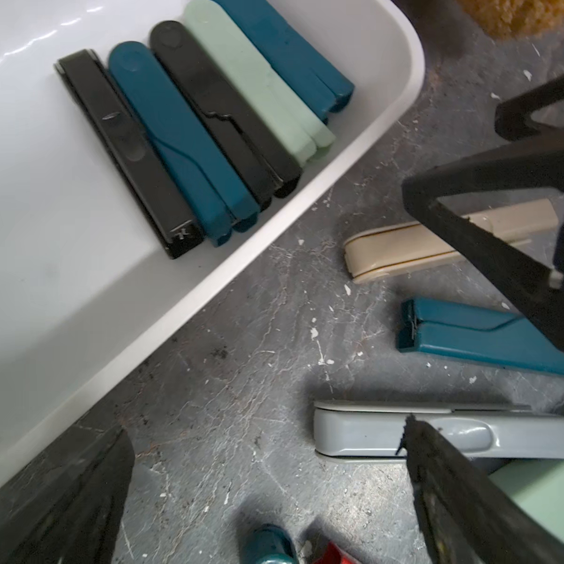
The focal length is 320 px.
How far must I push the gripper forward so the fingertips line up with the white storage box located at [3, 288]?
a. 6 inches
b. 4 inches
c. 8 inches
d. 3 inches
b
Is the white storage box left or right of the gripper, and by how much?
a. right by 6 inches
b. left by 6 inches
b
